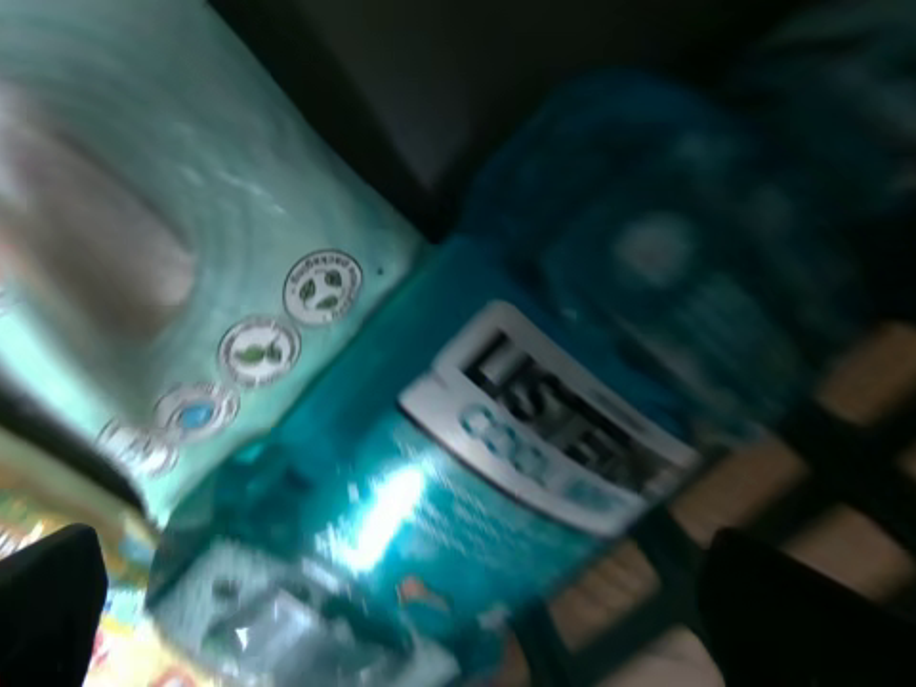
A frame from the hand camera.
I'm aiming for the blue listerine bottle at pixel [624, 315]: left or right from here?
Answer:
Right!
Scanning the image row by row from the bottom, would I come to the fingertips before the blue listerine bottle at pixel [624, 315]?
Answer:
Yes.
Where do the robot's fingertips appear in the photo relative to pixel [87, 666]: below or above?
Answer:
In the photo, the robot's fingertips are above pixel [87, 666].
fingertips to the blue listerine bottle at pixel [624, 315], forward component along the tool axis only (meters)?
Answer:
About 0.028 m along the axis.
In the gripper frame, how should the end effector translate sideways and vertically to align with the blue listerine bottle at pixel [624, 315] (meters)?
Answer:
It's 0.041 m right and 0.029 m up.
